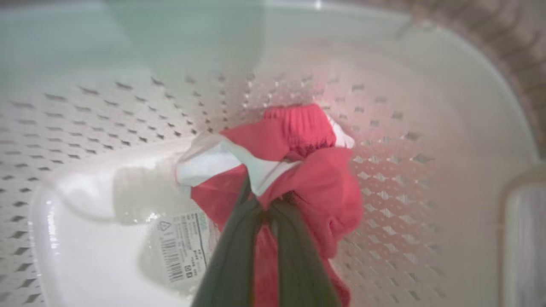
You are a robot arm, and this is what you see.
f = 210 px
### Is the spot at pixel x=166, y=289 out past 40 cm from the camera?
No

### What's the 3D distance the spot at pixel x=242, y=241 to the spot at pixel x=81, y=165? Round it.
18 cm

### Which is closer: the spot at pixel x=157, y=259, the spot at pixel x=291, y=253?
The spot at pixel x=291, y=253

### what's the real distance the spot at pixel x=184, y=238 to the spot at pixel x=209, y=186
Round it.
11 cm

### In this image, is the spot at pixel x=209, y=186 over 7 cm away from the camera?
Yes

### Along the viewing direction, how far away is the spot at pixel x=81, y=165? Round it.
17 cm

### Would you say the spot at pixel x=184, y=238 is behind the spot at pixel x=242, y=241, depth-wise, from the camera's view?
Yes

